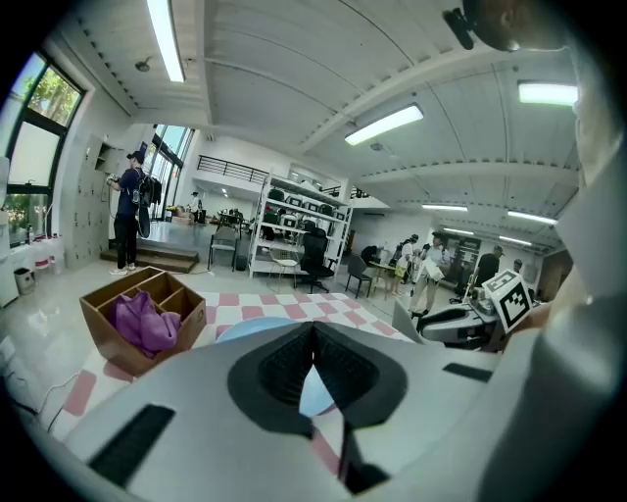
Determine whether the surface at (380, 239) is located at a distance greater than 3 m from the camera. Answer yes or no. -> yes
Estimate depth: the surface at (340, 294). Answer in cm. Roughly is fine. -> Close to 70 cm.
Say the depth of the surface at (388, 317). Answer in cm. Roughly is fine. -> That's 223 cm.
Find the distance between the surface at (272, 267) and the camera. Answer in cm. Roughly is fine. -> Somewhere near 287 cm.
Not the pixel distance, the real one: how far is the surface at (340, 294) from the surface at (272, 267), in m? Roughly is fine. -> My estimate is 2.36 m.
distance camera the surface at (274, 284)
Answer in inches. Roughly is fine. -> 100 in, roughly.
